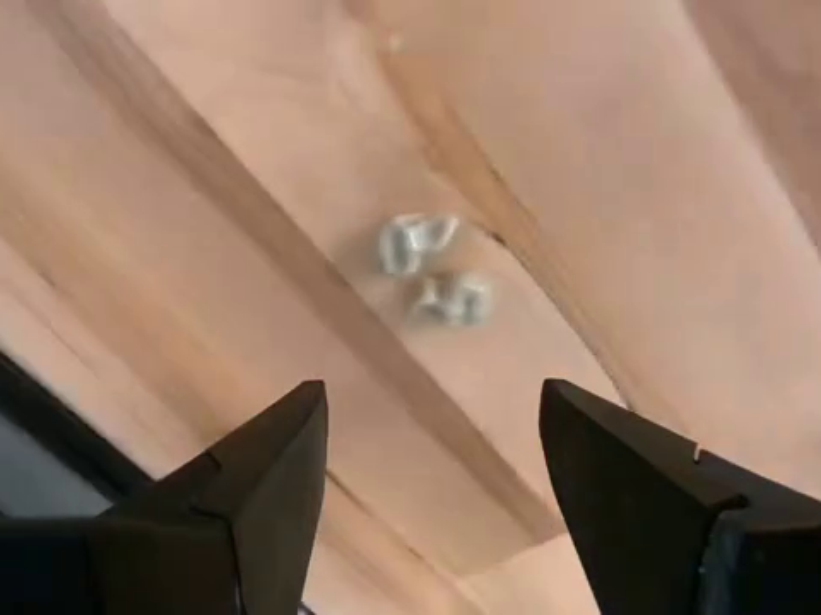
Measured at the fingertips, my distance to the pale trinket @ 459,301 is 0.030 m.
